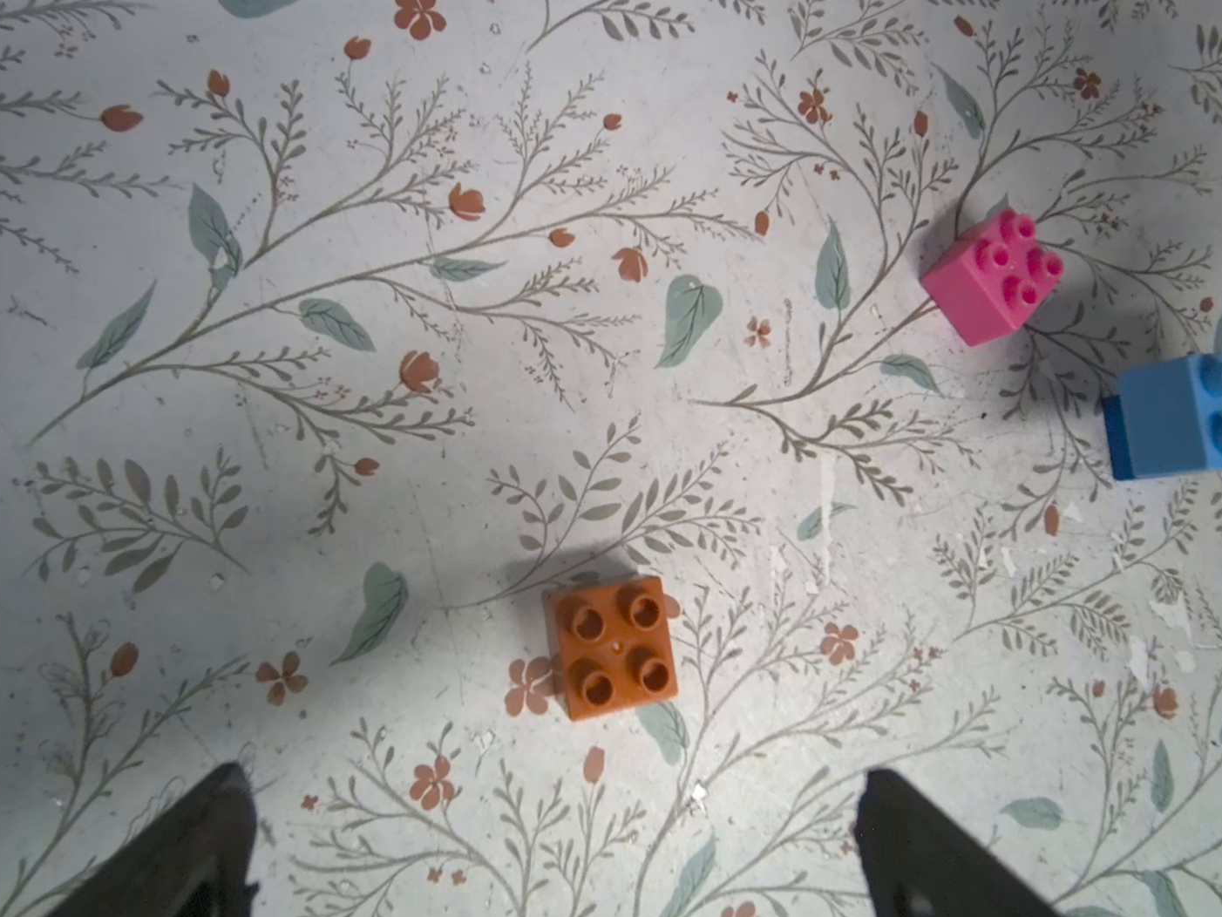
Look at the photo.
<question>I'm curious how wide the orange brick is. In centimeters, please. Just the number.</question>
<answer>3.3</answer>
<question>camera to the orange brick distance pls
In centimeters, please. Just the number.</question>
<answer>16.0</answer>
